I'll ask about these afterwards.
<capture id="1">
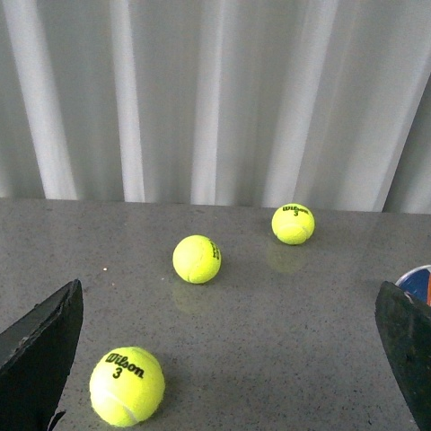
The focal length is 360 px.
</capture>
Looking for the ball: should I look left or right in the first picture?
left
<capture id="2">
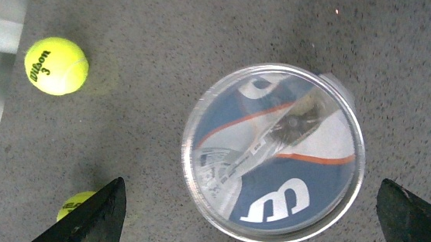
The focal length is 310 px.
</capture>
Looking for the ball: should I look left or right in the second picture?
left
